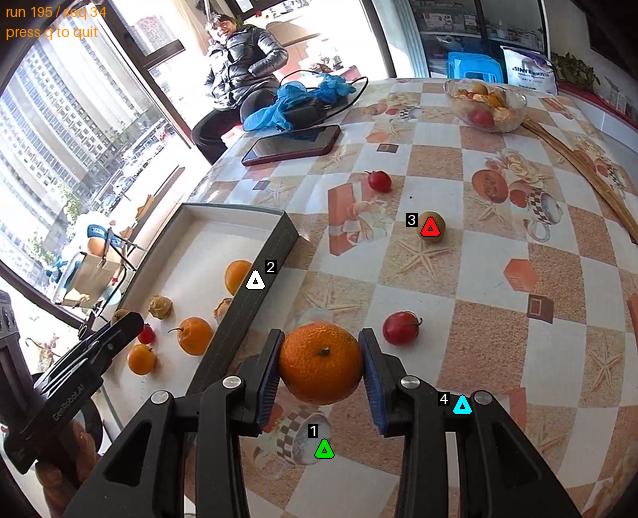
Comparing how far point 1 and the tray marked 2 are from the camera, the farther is the tray marked 2.
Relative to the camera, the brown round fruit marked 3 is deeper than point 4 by 112 millimeters.
